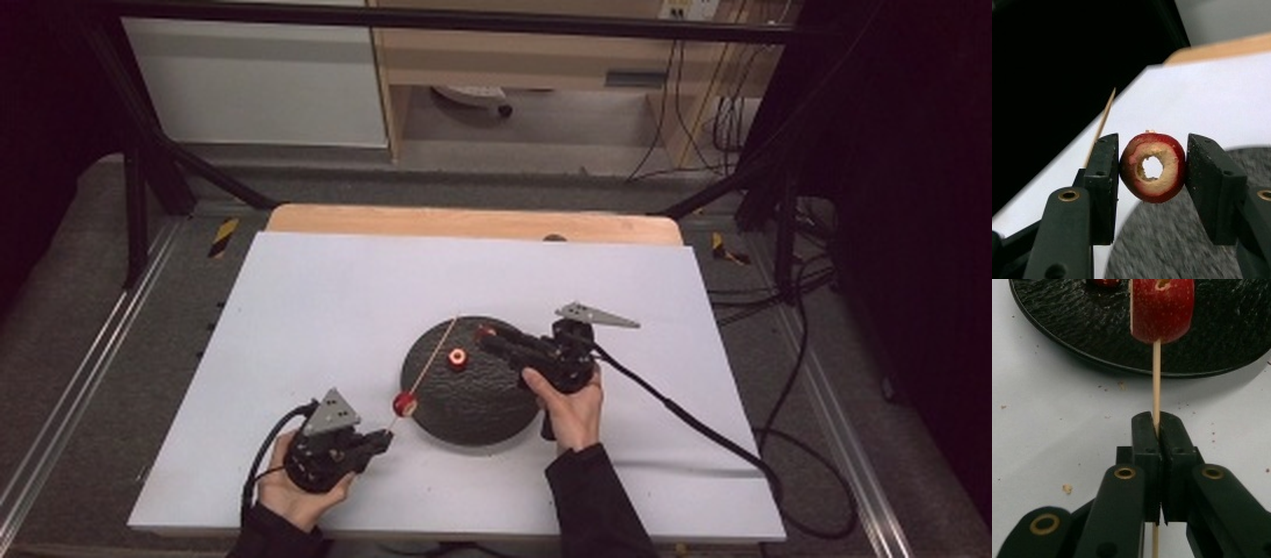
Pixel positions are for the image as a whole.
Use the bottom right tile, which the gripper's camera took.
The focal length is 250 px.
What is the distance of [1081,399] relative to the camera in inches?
6.06

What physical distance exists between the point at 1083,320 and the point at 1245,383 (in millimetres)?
120

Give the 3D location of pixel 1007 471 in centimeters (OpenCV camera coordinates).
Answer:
(-6.3, 2.7, 12.8)

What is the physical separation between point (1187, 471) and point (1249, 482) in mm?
84

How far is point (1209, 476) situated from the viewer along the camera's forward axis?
0.234 ft

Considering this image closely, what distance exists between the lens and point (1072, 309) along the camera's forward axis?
172 millimetres

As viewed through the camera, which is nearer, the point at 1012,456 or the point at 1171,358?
the point at 1012,456

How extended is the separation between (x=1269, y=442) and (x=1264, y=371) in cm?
5.9

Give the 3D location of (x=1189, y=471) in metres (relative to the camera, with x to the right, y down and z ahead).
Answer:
(0.017, 0.016, 0.076)

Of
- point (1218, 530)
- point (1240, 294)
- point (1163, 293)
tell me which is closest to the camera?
point (1218, 530)

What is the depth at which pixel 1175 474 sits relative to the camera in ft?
0.25

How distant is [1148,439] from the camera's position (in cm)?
8.4

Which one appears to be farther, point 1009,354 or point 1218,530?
point 1009,354

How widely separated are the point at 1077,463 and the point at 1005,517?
0.137ft

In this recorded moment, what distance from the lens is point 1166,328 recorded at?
9.2cm

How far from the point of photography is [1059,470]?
0.13 meters

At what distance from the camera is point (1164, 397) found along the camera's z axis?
0.16 meters
